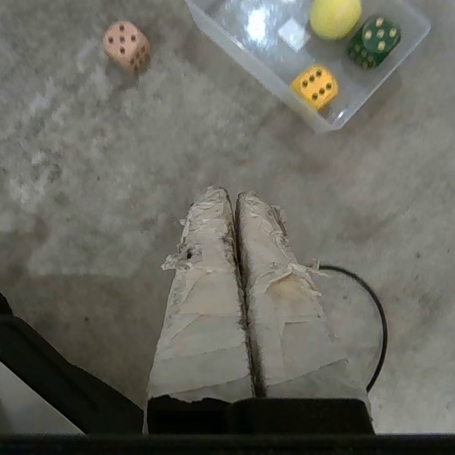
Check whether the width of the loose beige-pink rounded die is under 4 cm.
no
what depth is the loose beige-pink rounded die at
approximately 54.4 cm
